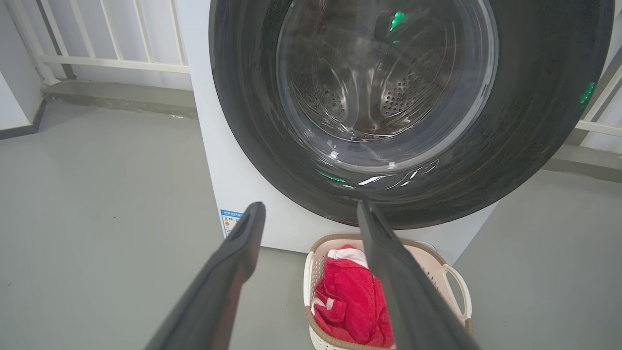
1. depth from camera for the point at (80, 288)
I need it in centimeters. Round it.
54 cm
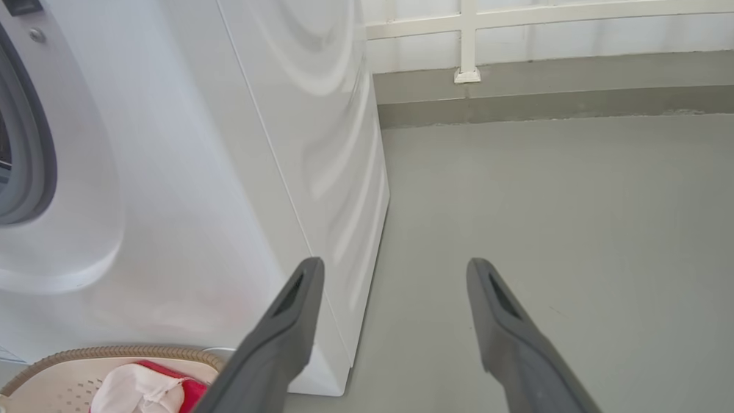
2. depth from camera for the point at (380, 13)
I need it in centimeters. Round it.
99 cm
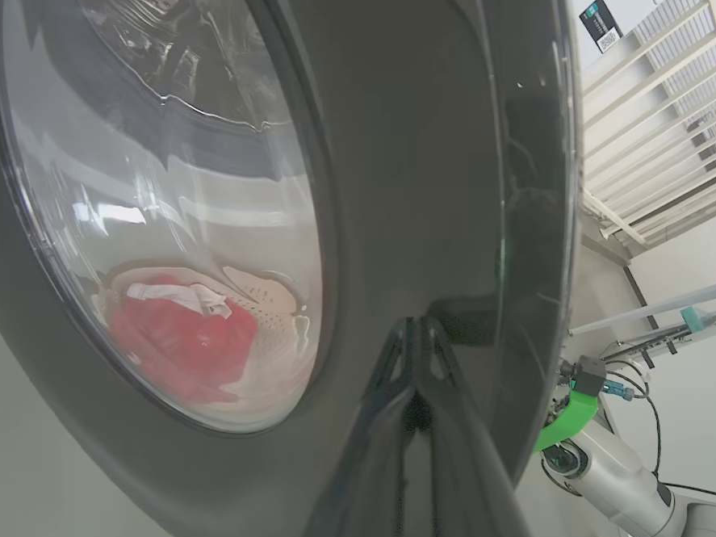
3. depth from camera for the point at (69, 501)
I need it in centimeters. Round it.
55 cm
